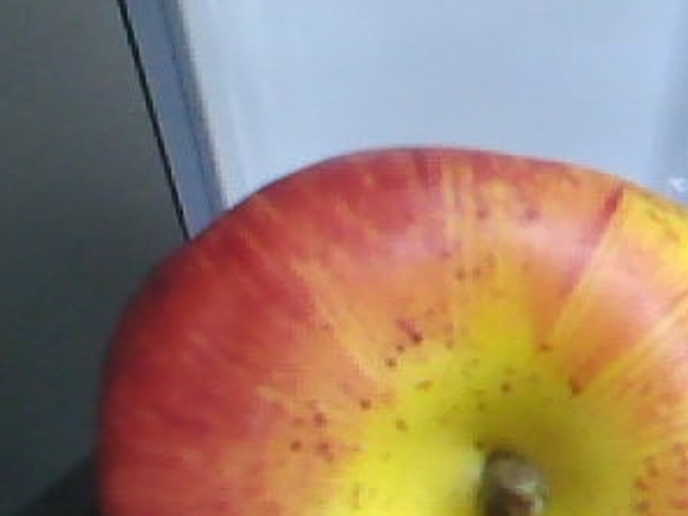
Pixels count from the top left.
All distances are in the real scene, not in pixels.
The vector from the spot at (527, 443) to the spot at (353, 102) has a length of 0.500 m.
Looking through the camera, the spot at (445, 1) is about 0.559 m away.
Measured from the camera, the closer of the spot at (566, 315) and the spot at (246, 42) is the spot at (566, 315).
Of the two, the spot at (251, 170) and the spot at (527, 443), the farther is the spot at (251, 170).
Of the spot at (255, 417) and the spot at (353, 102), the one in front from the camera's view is the spot at (255, 417).
